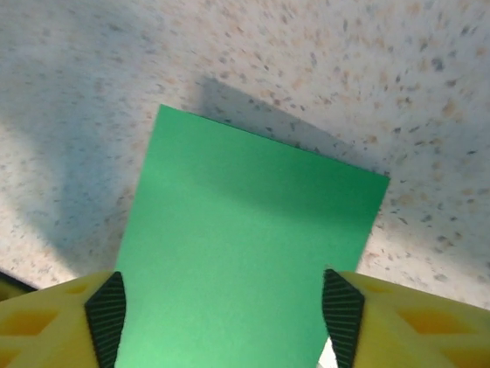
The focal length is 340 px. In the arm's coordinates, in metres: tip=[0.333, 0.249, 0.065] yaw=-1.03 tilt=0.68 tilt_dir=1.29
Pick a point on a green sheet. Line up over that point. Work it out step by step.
Green sheet: at (242, 215)
Where the gripper would land: (281, 252)
Offset right in the image ≈ -0.014 m
Offset up in the image ≈ 0.014 m
Image right, in the arm's axes = (cos(yaw), sin(yaw)) = (cos(-1.03), sin(-1.03)) = (0.515, -0.857)
Image up, in the arm's axes = (-sin(yaw), cos(yaw)) = (0.857, 0.515)
Move = offset right × image right + offset up × image up = -0.014 × (0.515, -0.857) + 0.014 × (0.857, 0.515) = (0.005, 0.019) m
Goal = tip + move = (0.333, 0.249) + (0.005, 0.019) = (0.338, 0.268) m
Length of the move = √(0.005² + 0.019²) = 0.01965 m
Lined up before the move (within 0.02 m)? 0.01965 < 0.02, so yes
